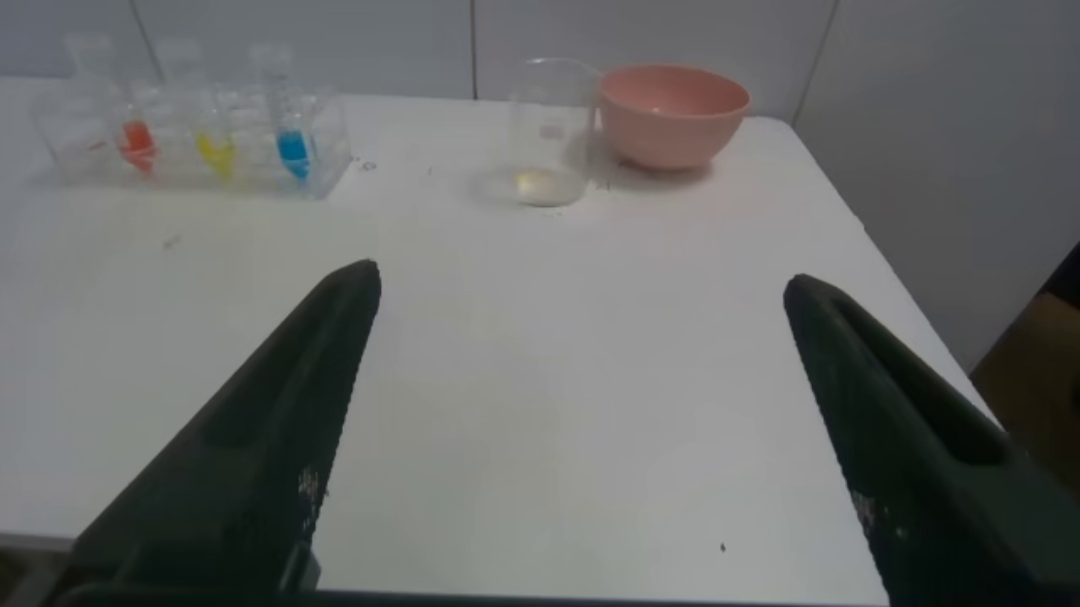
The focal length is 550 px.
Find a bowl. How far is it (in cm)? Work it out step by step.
Location: (662, 117)
Edges: (601, 117), (741, 117)
Span in the image = 741 - 601 = 140 px
Physical span ≈ 12.6 cm
Depth = focal length · physical span / span in the image = 550 · 12.6 / 140 = 49.5 cm
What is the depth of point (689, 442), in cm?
30.8
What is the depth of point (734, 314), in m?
0.393
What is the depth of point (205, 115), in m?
0.475
